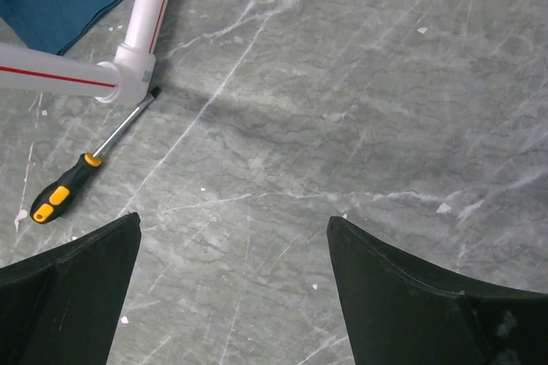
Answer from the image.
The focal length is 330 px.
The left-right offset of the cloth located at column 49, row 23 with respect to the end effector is 19.6cm to the left.
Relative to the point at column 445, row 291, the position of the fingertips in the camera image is higher.
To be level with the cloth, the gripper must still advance 25.8cm.
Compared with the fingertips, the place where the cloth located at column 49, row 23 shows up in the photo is higher.
